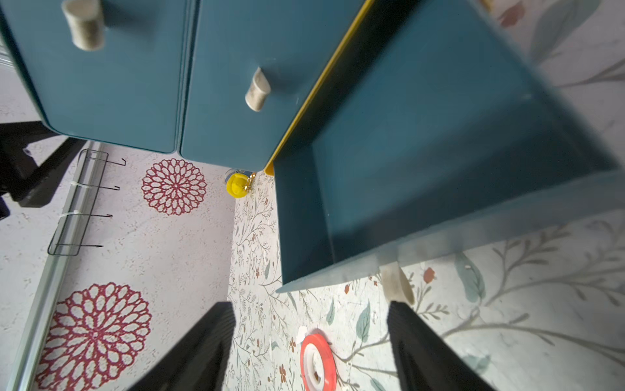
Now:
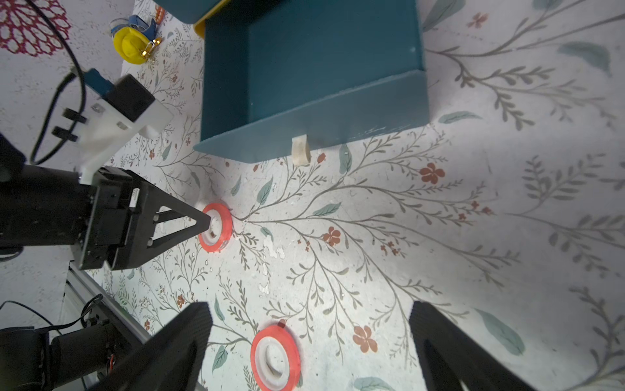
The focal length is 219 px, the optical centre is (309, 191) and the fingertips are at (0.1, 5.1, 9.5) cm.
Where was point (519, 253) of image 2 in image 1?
out of view
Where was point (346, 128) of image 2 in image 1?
[460, 241]
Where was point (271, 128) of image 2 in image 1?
[353, 265]
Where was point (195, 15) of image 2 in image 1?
[264, 161]
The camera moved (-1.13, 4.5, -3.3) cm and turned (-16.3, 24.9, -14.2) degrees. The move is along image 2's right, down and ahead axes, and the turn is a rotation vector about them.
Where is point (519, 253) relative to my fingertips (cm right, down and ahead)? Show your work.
Same point in image 1: out of view, so can't triangulate
Depth: about 12.8 cm
Right of the camera: about 12.3 cm
Down from the camera: about 3.4 cm
Offset = (right, down, depth) - fingertips = (12.3, 3.4, 12.8) - (0.1, 5.1, 9.5) = (12.2, -1.7, 3.3) cm
Between the fingers? no
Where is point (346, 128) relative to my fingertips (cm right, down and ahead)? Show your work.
Same point in image 1: (460, 241)
Lens distortion: small, but non-square pixels can throw off triangulation
Depth: about 16.5 cm
Right of the camera: about 2.8 cm
Down from the camera: about -4.4 cm
Offset = (right, down, depth) - fingertips = (2.8, -4.4, 16.5) - (0.1, 5.1, 9.5) = (2.7, -9.5, 7.0) cm
Between the fingers? no
